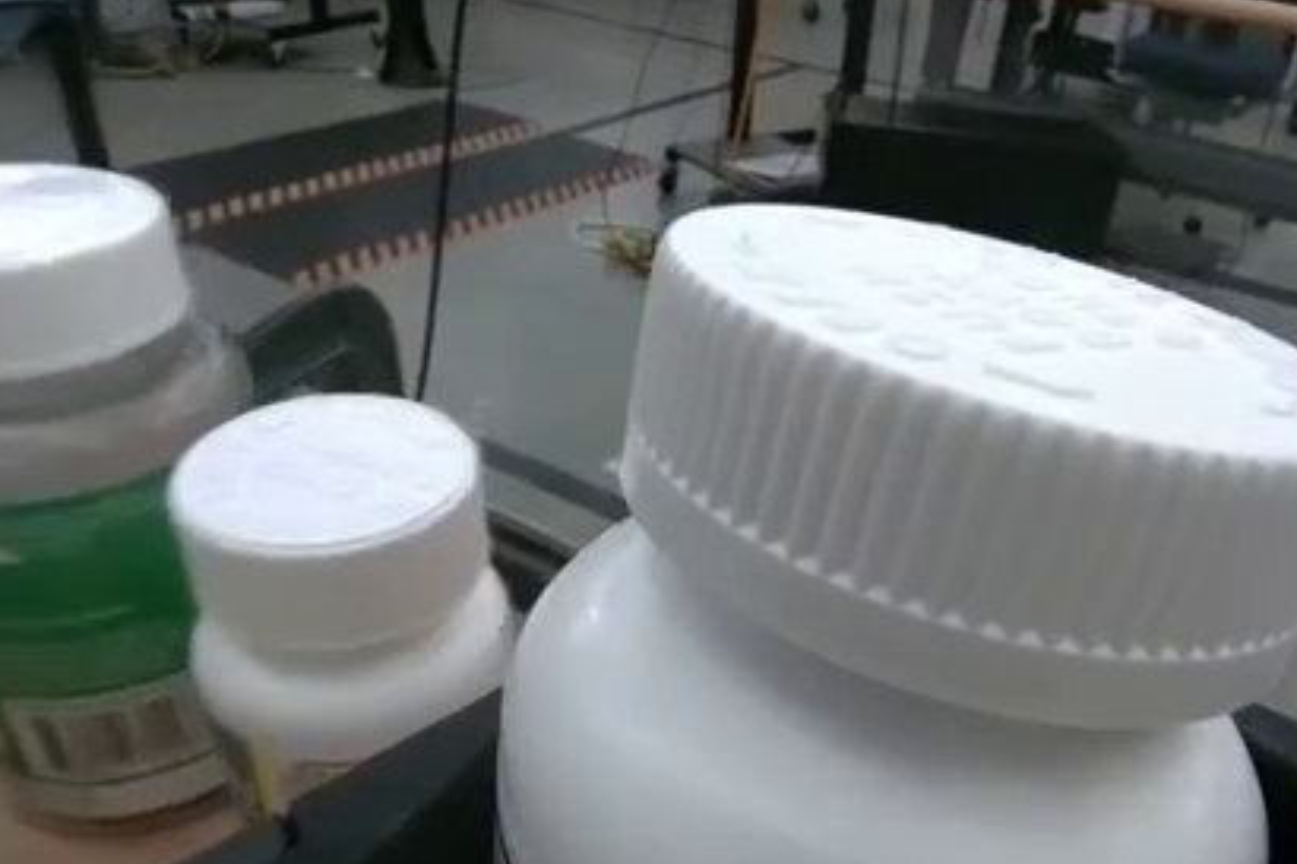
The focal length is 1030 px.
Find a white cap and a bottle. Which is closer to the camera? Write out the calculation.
White cap: at (1013, 476), depth ≈ 5.6 cm
Bottle: at (324, 495), depth ≈ 14.8 cm
Compare the depths: 5.6 < 14.8
Closer: white cap
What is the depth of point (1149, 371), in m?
0.07
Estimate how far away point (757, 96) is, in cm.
356.2
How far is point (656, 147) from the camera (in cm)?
345.1
